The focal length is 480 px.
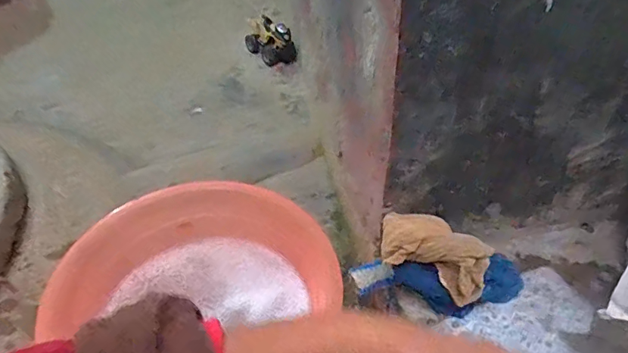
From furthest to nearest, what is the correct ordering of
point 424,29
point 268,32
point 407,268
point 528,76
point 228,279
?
point 268,32
point 228,279
point 407,268
point 528,76
point 424,29

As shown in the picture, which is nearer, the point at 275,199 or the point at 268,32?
the point at 275,199

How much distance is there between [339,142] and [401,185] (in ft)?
1.181

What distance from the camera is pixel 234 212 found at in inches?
37.19

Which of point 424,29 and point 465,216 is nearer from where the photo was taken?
point 424,29

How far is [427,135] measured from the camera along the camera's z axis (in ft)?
2.139

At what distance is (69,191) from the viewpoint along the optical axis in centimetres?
105.8

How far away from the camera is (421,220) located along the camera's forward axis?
69.1 cm

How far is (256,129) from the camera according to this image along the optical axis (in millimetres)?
1271

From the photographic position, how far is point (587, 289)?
0.742m

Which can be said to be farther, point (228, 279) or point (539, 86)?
point (228, 279)

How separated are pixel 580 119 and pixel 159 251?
735 millimetres

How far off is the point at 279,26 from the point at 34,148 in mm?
782

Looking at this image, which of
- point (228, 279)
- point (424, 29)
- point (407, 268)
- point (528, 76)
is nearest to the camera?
point (424, 29)

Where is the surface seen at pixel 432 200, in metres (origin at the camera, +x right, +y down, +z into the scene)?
(0.180, 0.036, 0.731)

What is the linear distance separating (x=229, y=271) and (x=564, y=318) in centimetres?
55.6

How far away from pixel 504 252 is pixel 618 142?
0.240m

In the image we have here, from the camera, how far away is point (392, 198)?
71.6 cm

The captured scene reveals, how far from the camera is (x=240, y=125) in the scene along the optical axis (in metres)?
1.268

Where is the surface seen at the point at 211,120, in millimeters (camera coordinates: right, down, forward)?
(-302, -164, 1415)

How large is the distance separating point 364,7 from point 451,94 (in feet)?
0.622

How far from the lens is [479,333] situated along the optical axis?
2.250 ft

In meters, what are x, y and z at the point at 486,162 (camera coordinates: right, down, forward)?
(0.253, -0.020, 0.704)
